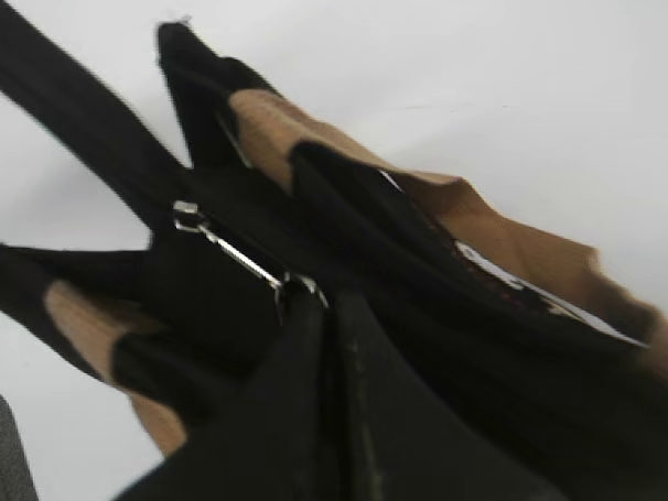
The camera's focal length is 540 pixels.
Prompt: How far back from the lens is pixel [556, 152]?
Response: Roughly 0.323 m

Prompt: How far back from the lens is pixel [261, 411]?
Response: Roughly 0.077 m

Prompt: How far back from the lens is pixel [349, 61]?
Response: Roughly 0.378 m

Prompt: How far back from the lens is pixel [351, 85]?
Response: Roughly 0.371 m

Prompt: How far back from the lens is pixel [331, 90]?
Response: Roughly 0.373 m

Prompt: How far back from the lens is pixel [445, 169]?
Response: Roughly 0.336 m

